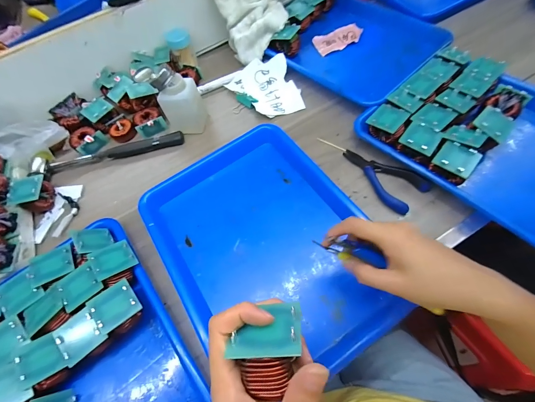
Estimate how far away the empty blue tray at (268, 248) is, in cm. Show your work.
Edges: (212, 154), (337, 373)
Physical span across the view ≈ 34.2 cm
Span in pixels = √((337 - 212)² + (373 - 154)²) = 252 px
Focal length ≈ 270 px
Distance = focal length × physical span / span in pixels = 270 × 34.2 / 252 = 36.6 cm
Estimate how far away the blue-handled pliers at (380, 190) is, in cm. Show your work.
Edges: (343, 153), (431, 187)
Physical span across the view ≈ 14.0 cm
Span in pixels = √((431 - 343)² + (187 - 153)²) = 94 px
Distance = focal length × physical span / span in pixels = 270 × 14.0 / 94 = 40.2 cm
